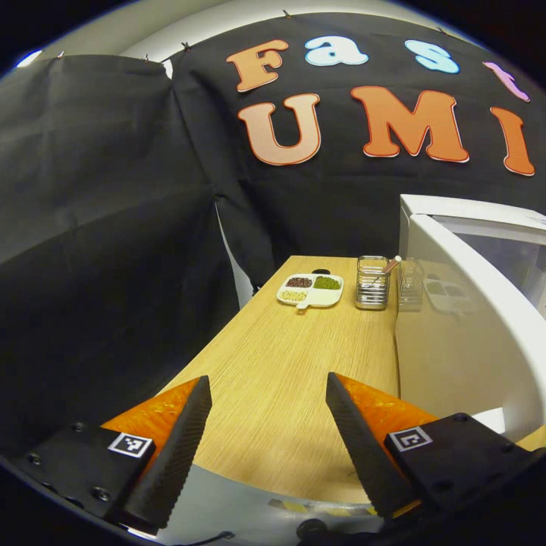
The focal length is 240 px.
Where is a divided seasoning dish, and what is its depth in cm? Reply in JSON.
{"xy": [309, 289], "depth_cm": 58.3}
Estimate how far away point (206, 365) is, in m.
0.401
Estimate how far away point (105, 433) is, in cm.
6.1
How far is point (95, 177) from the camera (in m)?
0.505
